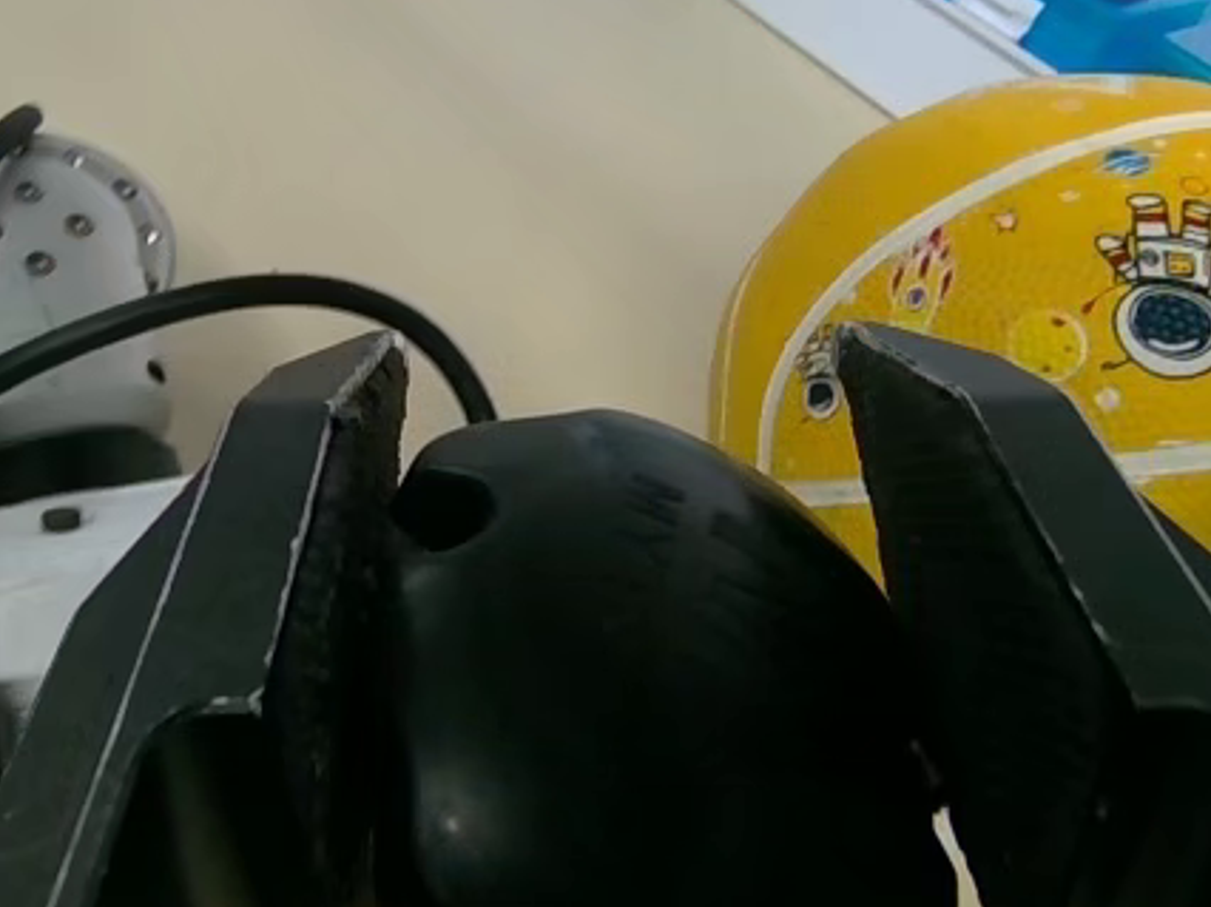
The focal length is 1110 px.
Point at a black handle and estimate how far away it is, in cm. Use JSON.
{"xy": [658, 734], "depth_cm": 6.8}
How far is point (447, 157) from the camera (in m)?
0.448
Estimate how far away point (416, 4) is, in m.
0.541
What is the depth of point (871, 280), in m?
0.232
